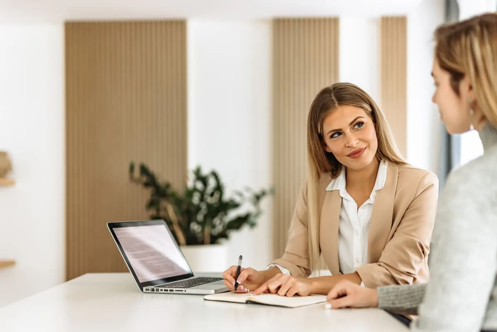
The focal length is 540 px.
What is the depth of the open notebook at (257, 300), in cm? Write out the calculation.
Edges: (203, 298), (325, 301)
Physical span ≈ 34.3 cm
Span in the image = √((325 - 203)² + (301 - 298)²) = 122 px
Depth = focal length · physical span / span in the image = 540 · 34.3 / 122 = 151.8 cm
